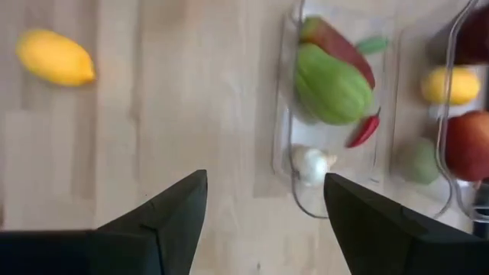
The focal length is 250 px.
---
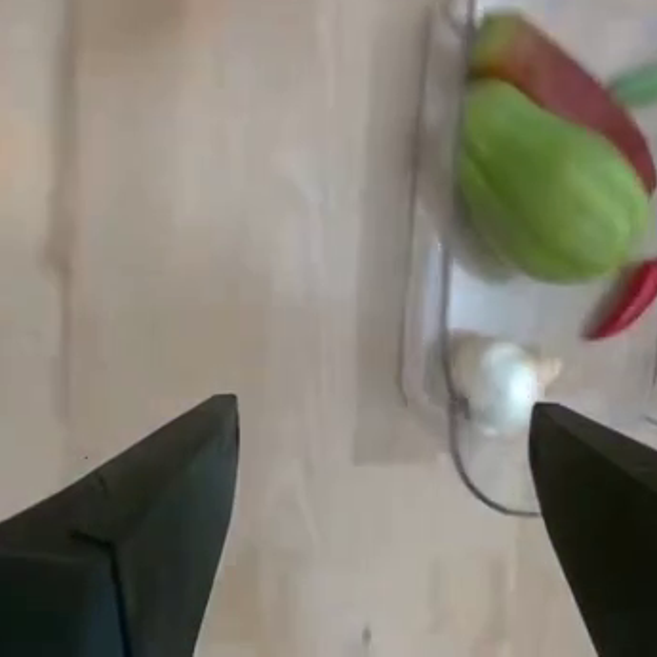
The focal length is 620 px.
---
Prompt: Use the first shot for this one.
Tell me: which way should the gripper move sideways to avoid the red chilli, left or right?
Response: left

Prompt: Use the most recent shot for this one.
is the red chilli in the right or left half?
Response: right

